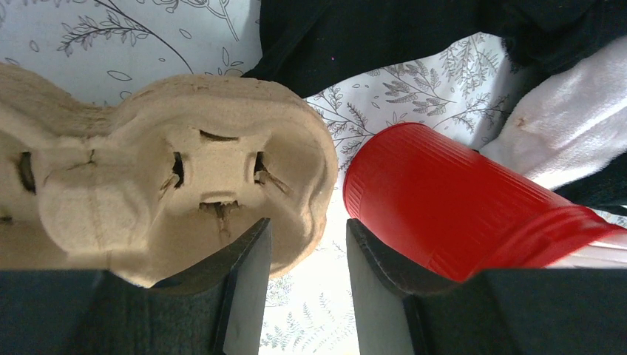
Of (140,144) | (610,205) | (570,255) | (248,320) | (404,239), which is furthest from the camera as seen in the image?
(610,205)

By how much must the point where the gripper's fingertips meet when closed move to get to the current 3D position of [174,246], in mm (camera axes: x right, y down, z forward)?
(-72, 16, 18)

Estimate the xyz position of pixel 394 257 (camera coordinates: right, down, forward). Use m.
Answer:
(0.024, 0.023, 0.095)

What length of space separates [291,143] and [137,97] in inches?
2.77

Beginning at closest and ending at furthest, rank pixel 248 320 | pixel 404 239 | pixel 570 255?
pixel 248 320, pixel 570 255, pixel 404 239

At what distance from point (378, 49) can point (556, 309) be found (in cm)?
21.0

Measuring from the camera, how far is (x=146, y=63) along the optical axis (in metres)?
0.176

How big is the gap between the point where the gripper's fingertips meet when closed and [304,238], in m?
0.033

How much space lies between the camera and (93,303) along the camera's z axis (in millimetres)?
33

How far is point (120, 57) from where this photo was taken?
0.560 ft

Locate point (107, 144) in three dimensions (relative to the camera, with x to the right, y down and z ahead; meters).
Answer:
(-0.077, -0.014, 0.117)

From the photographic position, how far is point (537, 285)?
0.033m

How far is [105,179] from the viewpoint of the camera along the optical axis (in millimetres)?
123

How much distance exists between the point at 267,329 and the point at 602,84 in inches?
13.55

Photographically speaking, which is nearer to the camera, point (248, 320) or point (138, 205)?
point (248, 320)

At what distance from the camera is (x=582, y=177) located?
0.240 meters

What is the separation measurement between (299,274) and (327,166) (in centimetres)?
17.2

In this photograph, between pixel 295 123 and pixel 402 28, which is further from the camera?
pixel 402 28

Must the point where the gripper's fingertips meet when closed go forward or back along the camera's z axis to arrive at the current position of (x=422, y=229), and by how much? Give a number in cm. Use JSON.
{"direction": "forward", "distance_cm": 4.0}

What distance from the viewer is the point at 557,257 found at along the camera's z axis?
13.7cm

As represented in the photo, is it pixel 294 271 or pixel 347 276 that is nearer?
pixel 294 271

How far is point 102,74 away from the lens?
171mm

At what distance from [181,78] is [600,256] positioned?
8.40 inches

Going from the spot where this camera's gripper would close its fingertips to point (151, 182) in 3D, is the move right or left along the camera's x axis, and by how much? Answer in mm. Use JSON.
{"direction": "left", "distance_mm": 70}

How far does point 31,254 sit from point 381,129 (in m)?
0.230

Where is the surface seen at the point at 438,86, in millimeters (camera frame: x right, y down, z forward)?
(100, -77, 258)

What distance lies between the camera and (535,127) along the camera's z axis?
0.833ft
